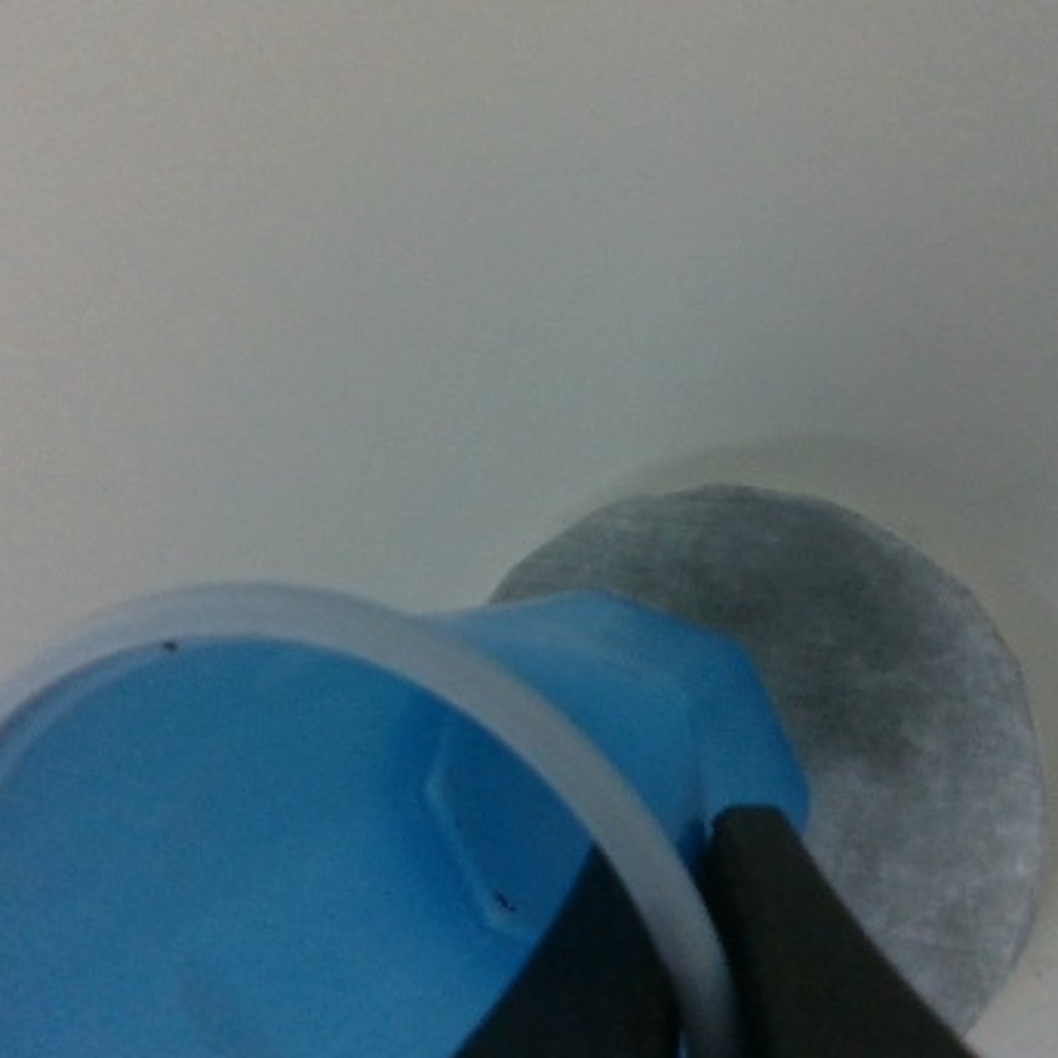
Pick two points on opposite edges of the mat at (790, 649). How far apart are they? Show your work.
Real size ≈ 7.7 cm
Edges: (627, 499), (1038, 879)
Size in the image = √((1038 − 627)² + (879 − 499)²) = 560 px
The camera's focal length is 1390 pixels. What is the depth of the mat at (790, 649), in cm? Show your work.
Distance from the camera = focal length × real size / size in the image = 1390 × 7.7 / 560 = 19.1 cm
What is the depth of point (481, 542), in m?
0.214
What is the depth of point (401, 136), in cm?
22.6
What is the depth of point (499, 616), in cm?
20.1
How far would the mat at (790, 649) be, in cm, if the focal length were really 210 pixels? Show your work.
Distance from the camera = focal length × real size / size in the image = 210 × 7.7 / 560 = 2.9 cm
